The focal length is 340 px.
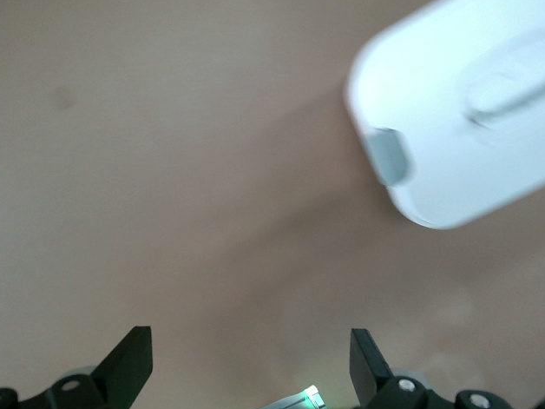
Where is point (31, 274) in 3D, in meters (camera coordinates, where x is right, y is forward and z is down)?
(-0.391, 0.541, 0.114)

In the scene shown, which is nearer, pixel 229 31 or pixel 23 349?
pixel 229 31

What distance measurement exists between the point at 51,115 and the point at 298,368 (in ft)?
1.911

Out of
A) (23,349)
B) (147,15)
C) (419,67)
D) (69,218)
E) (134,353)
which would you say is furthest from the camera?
(23,349)

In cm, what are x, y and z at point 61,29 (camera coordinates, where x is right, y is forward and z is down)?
(-28.2, 44.9, -23.4)

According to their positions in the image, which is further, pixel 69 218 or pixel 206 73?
pixel 69 218

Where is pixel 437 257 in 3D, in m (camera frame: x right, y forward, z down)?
(0.283, 0.571, 0.091)

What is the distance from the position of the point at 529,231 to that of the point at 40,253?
2.666ft

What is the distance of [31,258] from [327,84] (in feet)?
1.753

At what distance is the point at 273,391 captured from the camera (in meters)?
0.631

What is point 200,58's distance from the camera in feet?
1.537

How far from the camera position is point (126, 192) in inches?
20.20

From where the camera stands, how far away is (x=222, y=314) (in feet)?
1.898

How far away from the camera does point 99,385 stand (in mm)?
111

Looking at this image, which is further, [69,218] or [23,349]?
[23,349]

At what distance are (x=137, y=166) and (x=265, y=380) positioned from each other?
44.7cm

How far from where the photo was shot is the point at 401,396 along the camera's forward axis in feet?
0.323

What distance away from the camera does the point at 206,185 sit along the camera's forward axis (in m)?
0.517

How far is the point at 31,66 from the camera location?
45.9 cm

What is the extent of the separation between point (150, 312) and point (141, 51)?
40.9cm

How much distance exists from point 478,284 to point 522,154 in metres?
0.297

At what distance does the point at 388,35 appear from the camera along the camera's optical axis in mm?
343

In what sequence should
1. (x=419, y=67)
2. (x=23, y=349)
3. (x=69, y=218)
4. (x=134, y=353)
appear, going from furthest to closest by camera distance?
(x=23, y=349) > (x=69, y=218) > (x=419, y=67) > (x=134, y=353)
